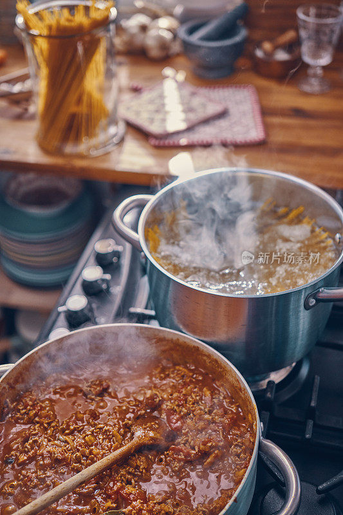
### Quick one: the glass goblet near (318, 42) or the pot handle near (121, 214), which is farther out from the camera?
The glass goblet

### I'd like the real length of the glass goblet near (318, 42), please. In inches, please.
5.8 inches

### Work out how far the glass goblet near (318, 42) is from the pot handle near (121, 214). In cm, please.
55.6 centimeters

